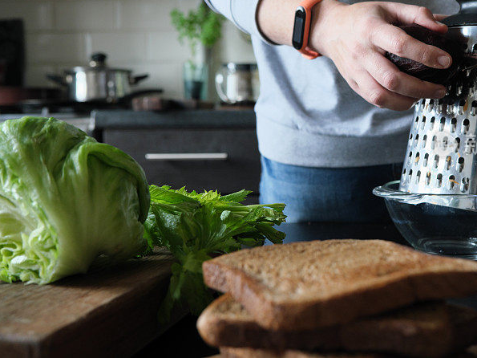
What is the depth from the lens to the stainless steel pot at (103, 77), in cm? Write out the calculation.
Opposite edges: (46, 76), (148, 74)
True span across the line of sight ≈ 37.8 cm
Span in the image = √((148 − 46)² + (76 − 74)²) = 102 px
Focal length ≈ 580 px
Depth = focal length × true span ÷ span in the image = 580 × 37.8 ÷ 102 = 214.9 cm
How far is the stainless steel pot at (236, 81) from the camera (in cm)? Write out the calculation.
Opposite edges: (214, 82), (259, 82)
True span across the line of sight ≈ 16.6 cm
Span in the image = 259 − 214 = 45 px
Depth = focal length × true span ÷ span in the image = 580 × 16.6 ÷ 45 = 214.0 cm
